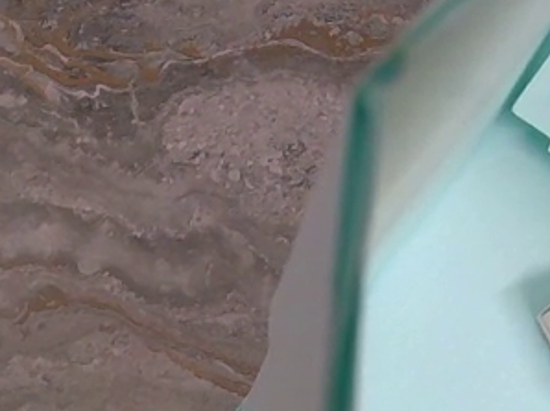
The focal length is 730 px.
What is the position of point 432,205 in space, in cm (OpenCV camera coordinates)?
(4.8, 0.0, 22.0)

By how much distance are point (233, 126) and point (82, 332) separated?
0.08 metres

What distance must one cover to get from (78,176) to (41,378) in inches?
2.40

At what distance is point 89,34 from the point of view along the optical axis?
0.782 feet

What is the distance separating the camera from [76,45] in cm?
23.7

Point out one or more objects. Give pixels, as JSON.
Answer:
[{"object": "thin wall", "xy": [381, 179]}]

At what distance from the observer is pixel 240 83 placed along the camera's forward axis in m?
0.24

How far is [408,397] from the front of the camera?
0.653ft

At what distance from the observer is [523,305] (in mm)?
212

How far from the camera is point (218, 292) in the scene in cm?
20.9

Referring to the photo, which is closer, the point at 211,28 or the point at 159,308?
the point at 159,308

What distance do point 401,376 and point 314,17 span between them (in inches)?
4.85

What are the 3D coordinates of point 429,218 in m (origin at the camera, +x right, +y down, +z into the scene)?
(0.046, 0.004, 0.218)

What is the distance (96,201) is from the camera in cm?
21.6

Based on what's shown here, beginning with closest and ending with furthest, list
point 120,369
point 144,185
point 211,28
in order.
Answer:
point 120,369, point 144,185, point 211,28

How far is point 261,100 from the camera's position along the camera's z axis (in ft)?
0.77

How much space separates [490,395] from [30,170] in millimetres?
149

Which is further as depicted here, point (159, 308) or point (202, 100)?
point (202, 100)
